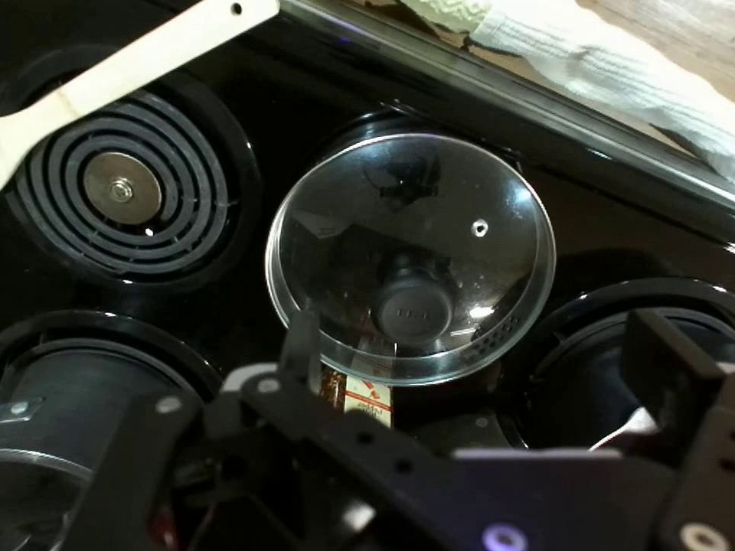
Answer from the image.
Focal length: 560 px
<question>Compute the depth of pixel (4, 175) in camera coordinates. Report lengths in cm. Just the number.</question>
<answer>38.6</answer>
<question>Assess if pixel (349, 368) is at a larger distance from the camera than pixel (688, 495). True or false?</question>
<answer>True</answer>
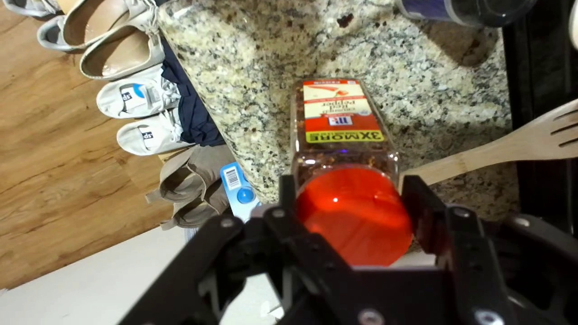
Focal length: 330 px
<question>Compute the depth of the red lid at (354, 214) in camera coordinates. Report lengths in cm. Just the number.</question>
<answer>15.0</answer>
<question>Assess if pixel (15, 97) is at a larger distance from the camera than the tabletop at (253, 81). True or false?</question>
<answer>True</answer>
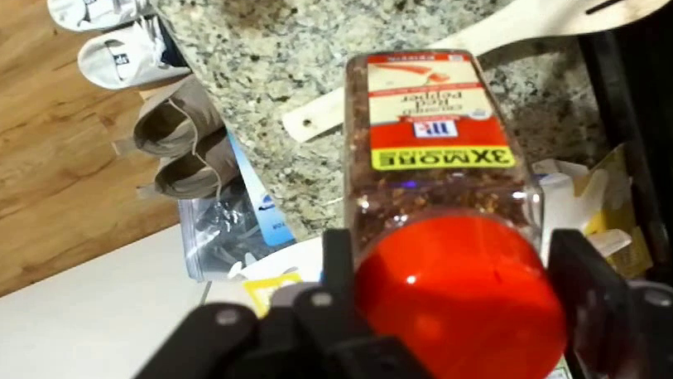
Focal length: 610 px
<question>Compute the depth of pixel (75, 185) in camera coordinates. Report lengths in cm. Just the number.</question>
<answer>153.6</answer>
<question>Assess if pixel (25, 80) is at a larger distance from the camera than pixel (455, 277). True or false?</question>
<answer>True</answer>
